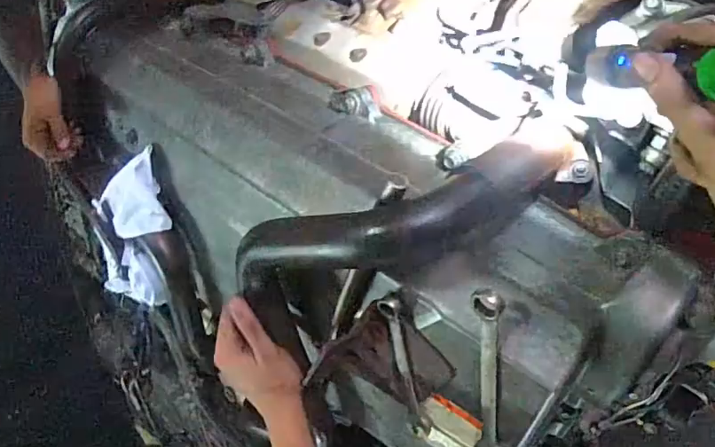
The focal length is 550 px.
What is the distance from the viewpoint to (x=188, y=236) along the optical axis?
0.69 m

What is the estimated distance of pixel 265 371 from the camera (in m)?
0.51

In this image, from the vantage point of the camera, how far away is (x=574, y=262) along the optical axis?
1.436 ft

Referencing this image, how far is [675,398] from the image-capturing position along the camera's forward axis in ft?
2.59

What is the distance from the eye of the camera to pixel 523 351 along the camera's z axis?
0.40 m

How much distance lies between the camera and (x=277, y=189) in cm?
53.2

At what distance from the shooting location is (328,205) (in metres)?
0.52

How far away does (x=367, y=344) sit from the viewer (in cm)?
51.9

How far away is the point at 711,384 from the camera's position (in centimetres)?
74.4
